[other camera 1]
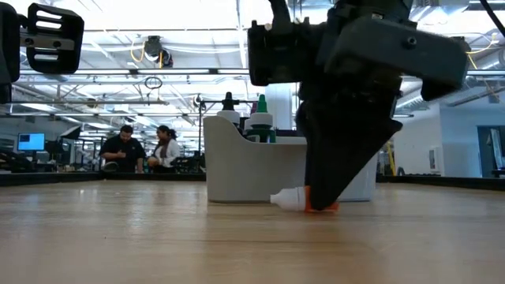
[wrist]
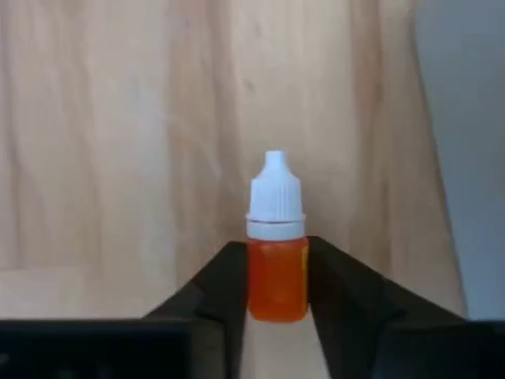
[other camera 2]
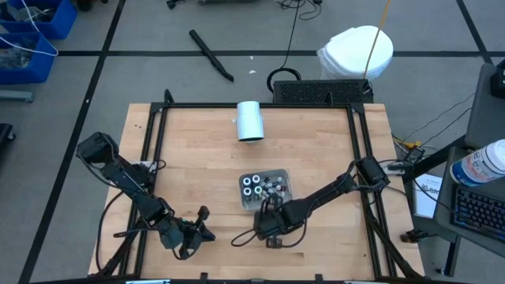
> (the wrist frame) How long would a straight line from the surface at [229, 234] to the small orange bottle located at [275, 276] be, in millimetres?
roughly 23 mm
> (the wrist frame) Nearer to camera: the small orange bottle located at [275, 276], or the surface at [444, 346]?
the surface at [444, 346]
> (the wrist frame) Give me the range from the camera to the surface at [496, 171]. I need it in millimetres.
roughly 109 mm
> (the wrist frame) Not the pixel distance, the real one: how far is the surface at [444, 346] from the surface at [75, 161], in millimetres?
roughly 108 mm
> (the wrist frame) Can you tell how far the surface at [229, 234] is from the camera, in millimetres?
roughly 110 mm
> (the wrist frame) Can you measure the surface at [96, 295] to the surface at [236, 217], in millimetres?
roughly 53 mm
